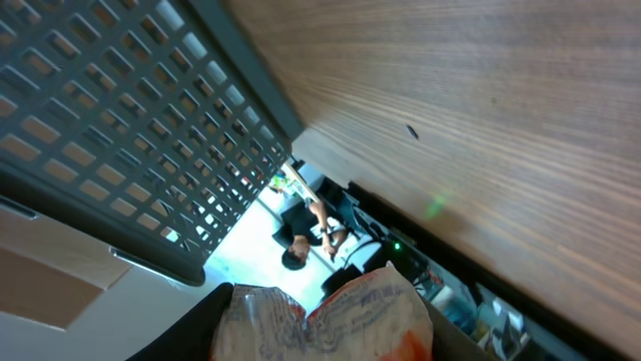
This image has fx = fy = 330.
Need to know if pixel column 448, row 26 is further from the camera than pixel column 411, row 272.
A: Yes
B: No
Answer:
B
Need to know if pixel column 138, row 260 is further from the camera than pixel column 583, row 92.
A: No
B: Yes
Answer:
B
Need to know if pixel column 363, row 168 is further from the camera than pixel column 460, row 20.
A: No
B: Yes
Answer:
B
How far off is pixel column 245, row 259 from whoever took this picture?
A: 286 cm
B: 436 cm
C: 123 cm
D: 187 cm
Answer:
A
